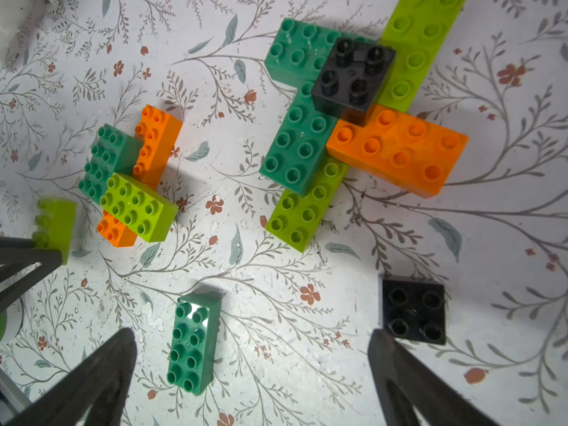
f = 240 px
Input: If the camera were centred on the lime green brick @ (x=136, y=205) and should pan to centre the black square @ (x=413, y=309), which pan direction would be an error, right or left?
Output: left
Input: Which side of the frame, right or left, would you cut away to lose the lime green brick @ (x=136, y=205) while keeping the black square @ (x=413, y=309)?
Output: left
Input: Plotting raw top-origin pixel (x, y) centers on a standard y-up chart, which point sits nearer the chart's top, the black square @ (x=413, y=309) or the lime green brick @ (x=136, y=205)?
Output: the black square
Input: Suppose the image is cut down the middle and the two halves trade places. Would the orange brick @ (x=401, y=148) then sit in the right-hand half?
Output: no
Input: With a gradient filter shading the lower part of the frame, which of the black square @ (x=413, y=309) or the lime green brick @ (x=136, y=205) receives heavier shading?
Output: the black square
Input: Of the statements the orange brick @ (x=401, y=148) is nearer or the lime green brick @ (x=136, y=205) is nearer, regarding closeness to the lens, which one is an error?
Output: the lime green brick is nearer
